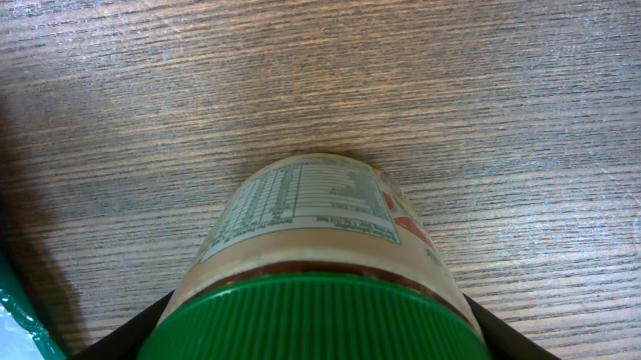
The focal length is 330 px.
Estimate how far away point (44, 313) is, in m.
0.134
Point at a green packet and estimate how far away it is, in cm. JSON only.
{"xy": [27, 344], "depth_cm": 12.5}
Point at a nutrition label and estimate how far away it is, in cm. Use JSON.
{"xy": [310, 195], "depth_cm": 7.6}
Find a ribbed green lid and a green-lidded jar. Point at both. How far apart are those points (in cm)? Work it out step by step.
Ribbed green lid: pixel (328, 316), depth ~ 4.7 cm
Green-lidded jar: pixel (316, 281), depth ~ 5.2 cm
Difference in the image plane ~ 0.4 cm
Depth difference = 5.2 - 4.7 = 0.5 cm
Distance = sqrt(difference in the image plane**2 + depth difference**2) = sqrt(0.4**2 + 0.5**2) = 0.6 cm
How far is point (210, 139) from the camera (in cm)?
10.5
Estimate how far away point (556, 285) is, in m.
0.125
